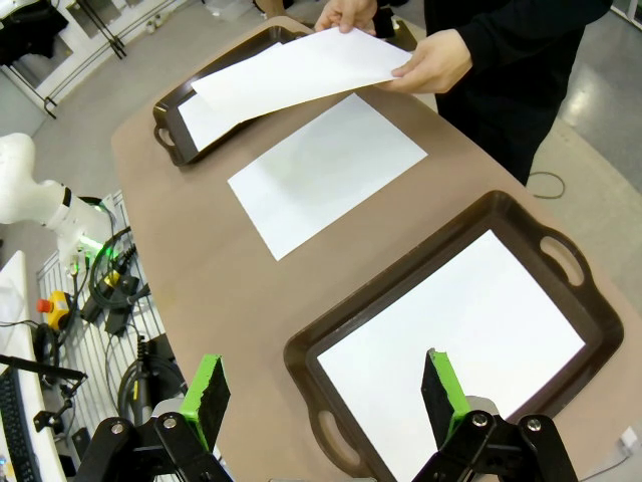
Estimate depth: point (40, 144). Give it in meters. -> 2.857 m
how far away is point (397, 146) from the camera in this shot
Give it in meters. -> 0.583 m
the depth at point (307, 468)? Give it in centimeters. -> 42.2 cm
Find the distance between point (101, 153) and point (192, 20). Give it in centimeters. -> 160.7 cm
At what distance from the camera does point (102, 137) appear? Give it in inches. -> 95.0 in
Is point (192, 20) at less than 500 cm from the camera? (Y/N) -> Y
